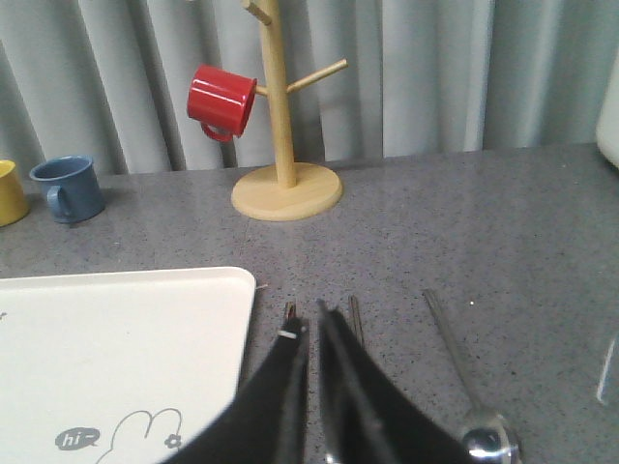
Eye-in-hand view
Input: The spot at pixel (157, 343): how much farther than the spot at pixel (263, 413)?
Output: roughly 34 centimetres
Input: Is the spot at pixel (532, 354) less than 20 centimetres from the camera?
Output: nope
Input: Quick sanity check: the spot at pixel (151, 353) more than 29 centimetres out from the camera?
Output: yep
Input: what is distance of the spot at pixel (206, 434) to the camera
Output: roughly 7 centimetres
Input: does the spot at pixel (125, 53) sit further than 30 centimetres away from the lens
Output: yep
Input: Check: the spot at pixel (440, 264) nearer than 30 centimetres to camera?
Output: nope
